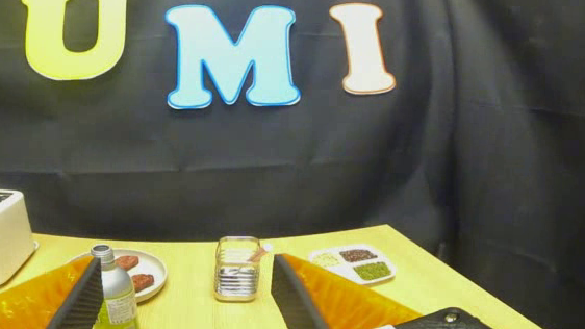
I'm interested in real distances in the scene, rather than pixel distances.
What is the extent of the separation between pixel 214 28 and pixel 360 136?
472 millimetres

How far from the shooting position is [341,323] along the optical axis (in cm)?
10.0

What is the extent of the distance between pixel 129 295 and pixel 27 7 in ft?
2.79

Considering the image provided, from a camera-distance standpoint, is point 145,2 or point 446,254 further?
point 446,254

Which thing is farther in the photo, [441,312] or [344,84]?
[344,84]

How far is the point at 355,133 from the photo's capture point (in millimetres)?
860

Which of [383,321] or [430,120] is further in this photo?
[430,120]

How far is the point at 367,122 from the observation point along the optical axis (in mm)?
864

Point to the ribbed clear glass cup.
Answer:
[237,270]

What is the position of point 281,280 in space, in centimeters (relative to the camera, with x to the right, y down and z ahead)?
(-0.2, 5.7, 13.9)

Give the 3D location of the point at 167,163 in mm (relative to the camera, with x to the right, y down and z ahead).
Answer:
(-294, 1, 768)

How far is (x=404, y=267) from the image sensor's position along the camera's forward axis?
2.020ft

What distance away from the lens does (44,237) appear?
2.021ft

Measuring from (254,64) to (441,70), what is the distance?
0.53 m

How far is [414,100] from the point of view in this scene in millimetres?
895

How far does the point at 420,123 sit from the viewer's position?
0.90 m

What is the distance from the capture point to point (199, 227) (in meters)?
0.82

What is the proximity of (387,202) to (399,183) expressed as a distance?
65 mm
